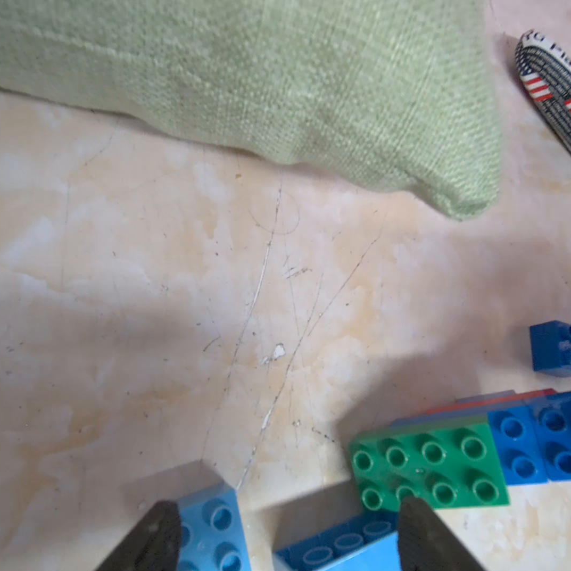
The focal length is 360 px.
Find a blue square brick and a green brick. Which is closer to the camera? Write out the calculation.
Blue square brick: pixel (560, 341), depth ~ 24.2 cm
Green brick: pixel (436, 459), depth ~ 15.5 cm
Depths: 15.5 < 24.2
Closer to the camera: green brick
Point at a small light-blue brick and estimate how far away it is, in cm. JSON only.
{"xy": [340, 570], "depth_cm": 14.2}
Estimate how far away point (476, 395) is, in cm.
22.9
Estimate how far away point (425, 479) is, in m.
0.16
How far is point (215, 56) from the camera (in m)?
0.10
